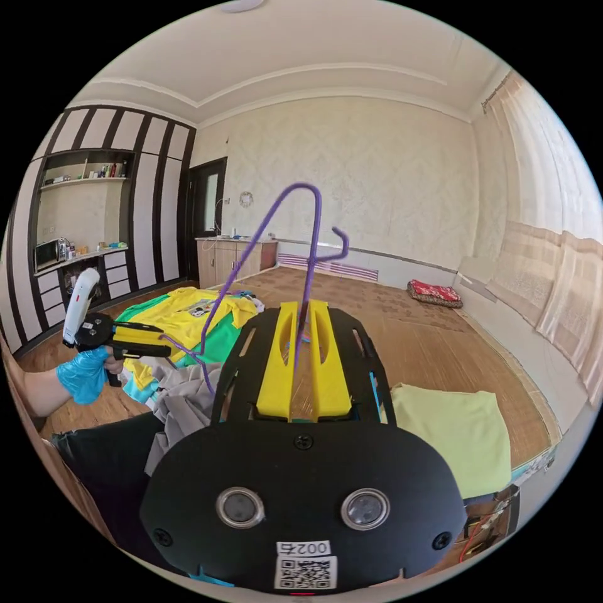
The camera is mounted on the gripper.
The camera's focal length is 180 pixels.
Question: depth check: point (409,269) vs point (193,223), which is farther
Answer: point (193,223)

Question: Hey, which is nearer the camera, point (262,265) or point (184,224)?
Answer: point (262,265)

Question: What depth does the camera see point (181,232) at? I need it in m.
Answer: 2.86

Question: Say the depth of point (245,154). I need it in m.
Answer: 2.11

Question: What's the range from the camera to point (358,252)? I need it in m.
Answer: 2.13

